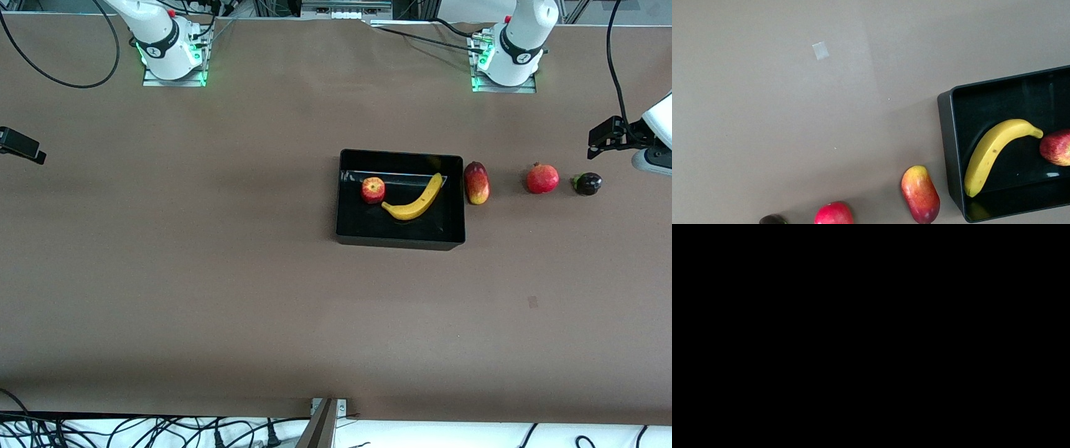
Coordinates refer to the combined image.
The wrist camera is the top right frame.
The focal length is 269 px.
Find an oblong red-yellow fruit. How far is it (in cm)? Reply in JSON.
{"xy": [919, 194], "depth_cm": 51.2}
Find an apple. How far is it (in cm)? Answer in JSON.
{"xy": [1060, 146], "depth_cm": 49.6}
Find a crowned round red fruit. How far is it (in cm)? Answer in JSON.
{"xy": [834, 222], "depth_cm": 50.4}
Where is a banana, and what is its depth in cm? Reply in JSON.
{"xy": [992, 152], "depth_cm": 51.2}
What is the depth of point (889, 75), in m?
0.522
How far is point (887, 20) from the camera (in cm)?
50.3
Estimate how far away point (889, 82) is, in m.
0.524
